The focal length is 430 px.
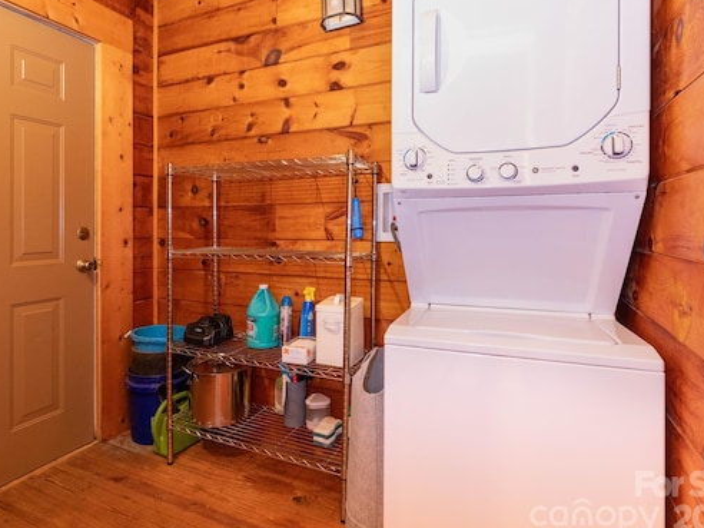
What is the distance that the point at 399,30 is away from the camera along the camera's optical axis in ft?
3.80

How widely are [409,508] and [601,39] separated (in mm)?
1190

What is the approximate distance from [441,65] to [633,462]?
3.25ft

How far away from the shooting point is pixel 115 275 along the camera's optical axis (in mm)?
1995

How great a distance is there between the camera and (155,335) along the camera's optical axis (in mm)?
2086

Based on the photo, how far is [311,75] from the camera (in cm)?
186

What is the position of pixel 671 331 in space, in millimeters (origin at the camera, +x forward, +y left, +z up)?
(968, -678, -141)

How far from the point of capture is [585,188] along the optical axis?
3.48 feet

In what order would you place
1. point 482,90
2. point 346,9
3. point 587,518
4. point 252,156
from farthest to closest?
point 252,156, point 346,9, point 482,90, point 587,518

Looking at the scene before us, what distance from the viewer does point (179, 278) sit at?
2195 millimetres

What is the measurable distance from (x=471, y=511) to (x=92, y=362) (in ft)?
5.77

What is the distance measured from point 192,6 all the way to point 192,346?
5.53 ft

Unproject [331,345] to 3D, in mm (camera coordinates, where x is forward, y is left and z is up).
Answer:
(1606, 81, -301)

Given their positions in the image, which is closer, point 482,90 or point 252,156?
point 482,90

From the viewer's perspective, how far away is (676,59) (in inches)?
38.4

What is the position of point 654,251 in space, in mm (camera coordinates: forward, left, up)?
(1085, -725, 33)

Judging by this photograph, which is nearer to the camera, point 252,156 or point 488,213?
point 488,213

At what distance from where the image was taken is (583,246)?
1158 millimetres

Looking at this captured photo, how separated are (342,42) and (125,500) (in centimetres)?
200

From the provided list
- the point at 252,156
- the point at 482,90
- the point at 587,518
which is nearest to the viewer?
the point at 587,518

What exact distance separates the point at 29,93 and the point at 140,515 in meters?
1.66

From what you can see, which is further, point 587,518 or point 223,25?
point 223,25

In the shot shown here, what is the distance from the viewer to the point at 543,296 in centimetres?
125
